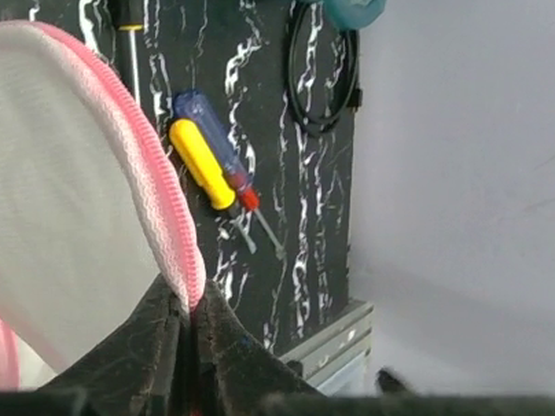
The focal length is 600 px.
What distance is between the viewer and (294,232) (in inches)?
23.34

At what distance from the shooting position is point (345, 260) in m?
0.714

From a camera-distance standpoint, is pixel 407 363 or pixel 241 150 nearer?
pixel 241 150

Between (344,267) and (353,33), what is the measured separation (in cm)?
26.1

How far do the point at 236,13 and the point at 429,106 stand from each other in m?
0.309

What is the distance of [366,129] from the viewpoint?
73.7cm

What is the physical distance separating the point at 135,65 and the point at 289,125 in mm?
216

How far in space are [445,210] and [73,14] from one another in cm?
50.1

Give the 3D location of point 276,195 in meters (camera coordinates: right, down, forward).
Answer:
(-0.002, -0.011, 0.555)

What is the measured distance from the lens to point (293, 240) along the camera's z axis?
0.591 m

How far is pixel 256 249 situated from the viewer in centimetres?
53.0

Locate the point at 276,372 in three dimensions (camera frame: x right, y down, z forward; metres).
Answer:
(0.000, 0.024, 0.086)

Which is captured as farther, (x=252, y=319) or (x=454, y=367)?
(x=454, y=367)

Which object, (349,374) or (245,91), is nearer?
(245,91)

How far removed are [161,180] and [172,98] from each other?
0.303 metres

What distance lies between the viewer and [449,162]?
69.9 cm

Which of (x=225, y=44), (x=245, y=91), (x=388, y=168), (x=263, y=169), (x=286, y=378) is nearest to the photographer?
(x=286, y=378)

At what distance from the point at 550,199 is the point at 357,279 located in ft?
0.775

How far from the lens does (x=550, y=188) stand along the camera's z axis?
2.150 ft

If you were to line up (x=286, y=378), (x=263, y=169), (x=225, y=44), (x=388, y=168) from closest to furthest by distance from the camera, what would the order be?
(x=286, y=378)
(x=225, y=44)
(x=263, y=169)
(x=388, y=168)

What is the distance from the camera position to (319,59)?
1.966 ft

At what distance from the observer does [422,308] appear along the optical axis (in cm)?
74.2

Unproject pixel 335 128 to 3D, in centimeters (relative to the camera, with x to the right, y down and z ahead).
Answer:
(6.0, -8.4, 64.8)
